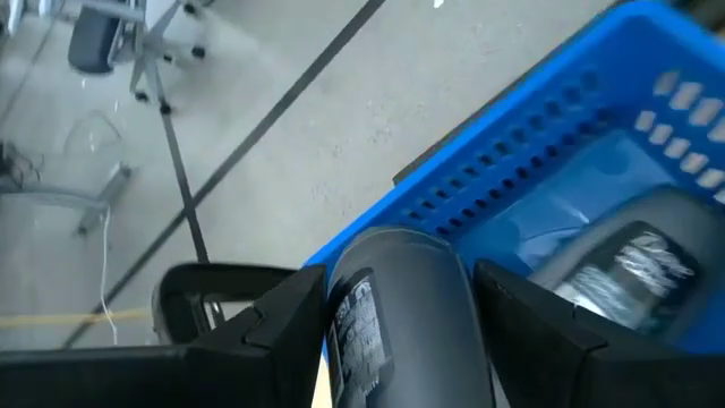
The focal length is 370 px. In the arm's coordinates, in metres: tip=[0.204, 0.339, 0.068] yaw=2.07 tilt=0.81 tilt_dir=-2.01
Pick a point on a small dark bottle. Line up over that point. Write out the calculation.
Small dark bottle: pixel (397, 306)
Spot straight below the gripper: (399, 273)
Error right in the image ≈ 0.010 m
Error up in the image ≈ -0.010 m
Image right, in the arm's axes = (cos(yaw), sin(yaw)) = (cos(2.07), sin(2.07)) = (-0.479, 0.878)
Image up, in the arm's axes = (-sin(yaw), cos(yaw)) = (-0.878, -0.479)
Move = error right × image right + error up × image up = 0.010 × (-0.479, 0.878) + (-0.010) × (-0.878, -0.479) = (0.004, 0.014) m
Goal = tip + move = (0.204, 0.339) + (0.004, 0.014) = (0.208, 0.353) m
Length of the move = √(0.004² + 0.014²) = 0.015 m
Already lined up (within 0.02 m)? 0.015 < 0.02, so yes
